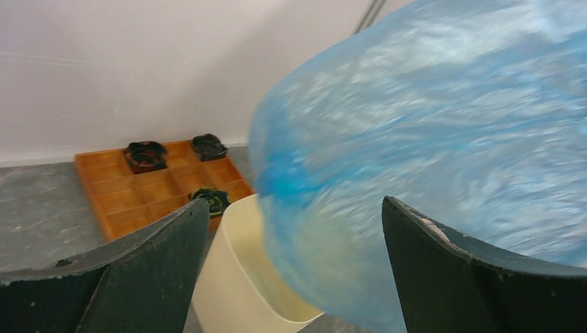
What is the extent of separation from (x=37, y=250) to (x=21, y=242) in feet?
0.092

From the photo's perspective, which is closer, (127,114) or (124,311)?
(124,311)

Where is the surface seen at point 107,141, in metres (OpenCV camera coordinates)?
(-0.459, -0.061, 0.714)

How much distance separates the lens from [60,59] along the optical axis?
1.774 feet

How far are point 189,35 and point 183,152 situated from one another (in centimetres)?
30.0

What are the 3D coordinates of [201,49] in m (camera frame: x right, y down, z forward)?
(-0.223, -0.270, 0.683)

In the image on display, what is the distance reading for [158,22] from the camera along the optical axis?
1.936 feet

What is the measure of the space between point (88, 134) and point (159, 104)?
0.545 feet

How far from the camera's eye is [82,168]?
625mm

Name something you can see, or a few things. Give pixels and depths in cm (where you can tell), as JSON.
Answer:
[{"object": "bag", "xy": [429, 138]}, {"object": "bin", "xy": [235, 284], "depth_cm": 40.9}, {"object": "orange-brown compartment tray", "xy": [117, 201], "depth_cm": 64.5}]

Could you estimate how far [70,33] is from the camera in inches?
20.54

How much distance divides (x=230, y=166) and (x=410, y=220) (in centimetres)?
75.8

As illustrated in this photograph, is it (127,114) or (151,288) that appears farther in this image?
(127,114)

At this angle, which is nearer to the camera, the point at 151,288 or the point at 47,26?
the point at 151,288

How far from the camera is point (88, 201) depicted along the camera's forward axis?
623 mm

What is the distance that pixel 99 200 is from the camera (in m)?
0.628

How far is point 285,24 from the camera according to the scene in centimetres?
76.6

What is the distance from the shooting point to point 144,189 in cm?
68.5
